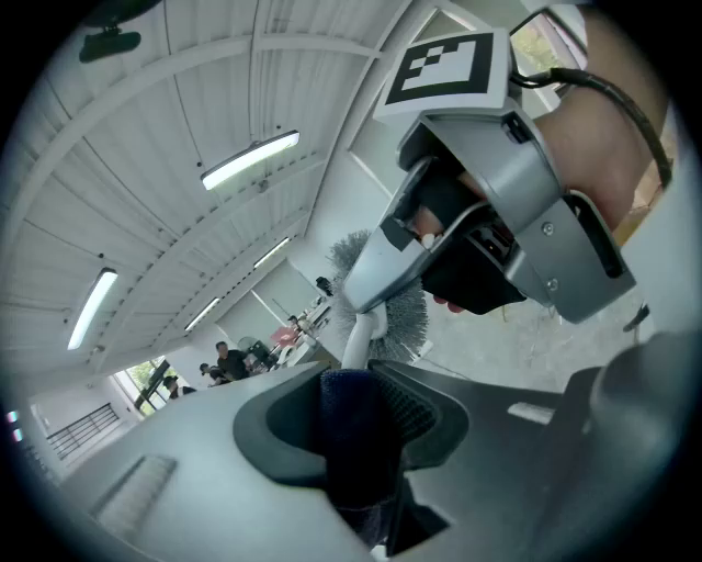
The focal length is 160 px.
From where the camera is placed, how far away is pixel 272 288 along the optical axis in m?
4.208

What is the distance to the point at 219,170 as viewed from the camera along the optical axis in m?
1.127

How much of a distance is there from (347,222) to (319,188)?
36.96 inches

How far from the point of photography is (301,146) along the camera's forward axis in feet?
7.035

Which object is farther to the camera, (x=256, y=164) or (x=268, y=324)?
(x=268, y=324)

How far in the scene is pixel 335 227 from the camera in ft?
12.454

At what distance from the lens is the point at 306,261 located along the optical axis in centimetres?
466.2

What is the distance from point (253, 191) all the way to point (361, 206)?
1.875 meters

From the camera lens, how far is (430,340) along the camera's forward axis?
53.60 inches

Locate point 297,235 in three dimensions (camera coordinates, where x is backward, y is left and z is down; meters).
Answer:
(-4.609, 1.567, -1.313)

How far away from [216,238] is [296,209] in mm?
1929

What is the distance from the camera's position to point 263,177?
2135 mm

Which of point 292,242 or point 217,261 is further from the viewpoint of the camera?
point 292,242

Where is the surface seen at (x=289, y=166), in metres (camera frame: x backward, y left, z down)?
(-2.358, 1.048, -1.916)

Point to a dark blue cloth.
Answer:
[358,440]

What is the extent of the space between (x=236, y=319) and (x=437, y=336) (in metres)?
4.489

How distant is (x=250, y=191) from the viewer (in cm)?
209.2

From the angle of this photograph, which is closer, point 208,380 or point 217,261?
point 208,380
